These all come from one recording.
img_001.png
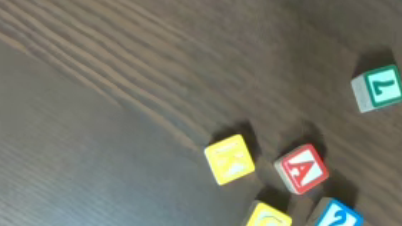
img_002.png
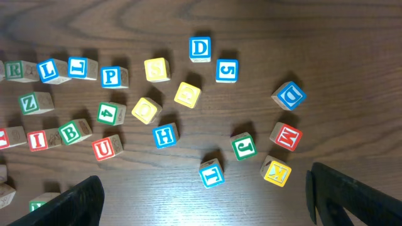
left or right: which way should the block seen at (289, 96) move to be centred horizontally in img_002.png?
Left
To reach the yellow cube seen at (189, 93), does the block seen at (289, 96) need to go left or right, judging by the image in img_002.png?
Left
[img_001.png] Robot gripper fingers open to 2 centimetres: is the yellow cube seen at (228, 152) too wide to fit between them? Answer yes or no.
Yes
